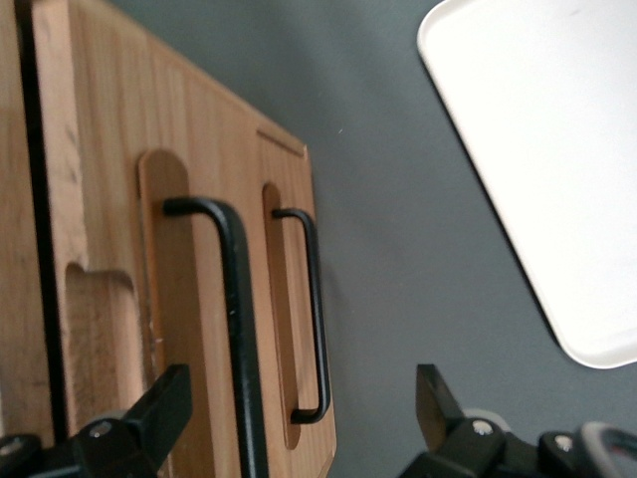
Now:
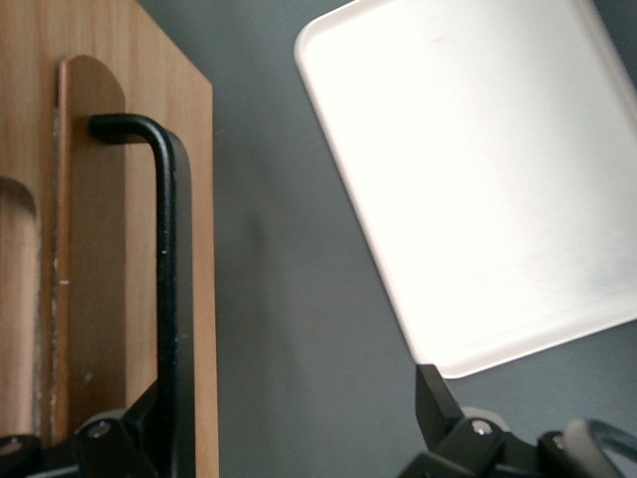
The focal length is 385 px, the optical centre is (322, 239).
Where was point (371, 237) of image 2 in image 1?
[508, 228]
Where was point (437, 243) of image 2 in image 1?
[581, 230]
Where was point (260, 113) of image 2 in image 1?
[382, 110]
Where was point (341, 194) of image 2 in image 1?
[473, 187]
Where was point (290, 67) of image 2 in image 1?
[410, 60]
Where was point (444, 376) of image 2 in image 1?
[593, 365]
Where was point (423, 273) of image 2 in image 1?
[566, 262]
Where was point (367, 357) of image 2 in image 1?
[509, 347]
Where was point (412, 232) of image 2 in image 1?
[552, 221]
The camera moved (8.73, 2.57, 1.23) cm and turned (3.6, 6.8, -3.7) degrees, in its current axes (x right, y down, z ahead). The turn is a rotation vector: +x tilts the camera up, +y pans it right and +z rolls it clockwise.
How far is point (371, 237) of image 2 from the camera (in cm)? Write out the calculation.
Match in image 1: (508, 228)
Lens distortion: small
With the camera's turn undone = (508, 228) rotated by (-3.6, -6.8, 3.7) degrees = (454, 262)
Parallax in x = 454 - 371 = 83 px
Pixels from centre = 454 - 322 = 132 px
Depth = (focal length × move right - pixels from centre × move ahead) / parallax = (385 × 8.73 - 132 × 1.23) / 83 = (3361.05 - 162.36) / 83 = 3198.69 / 83 = 38.5 cm
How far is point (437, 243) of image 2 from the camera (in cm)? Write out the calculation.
Match in image 1: (581, 230)
Lens distortion: small
With the camera's turn undone = (581, 230) rotated by (-3.6, -6.8, 3.7) degrees = (519, 268)
Parallax in x = 519 - 437 = 82 px
Pixels from centre = 519 - 322 = 197 px
Depth = (focal length × move right - pixels from centre × move ahead) / parallax = (385 × 8.73 - 197 × 1.23) / 82 = (3361.05 - 242.31) / 82 = 3118.74 / 82 = 38.0 cm
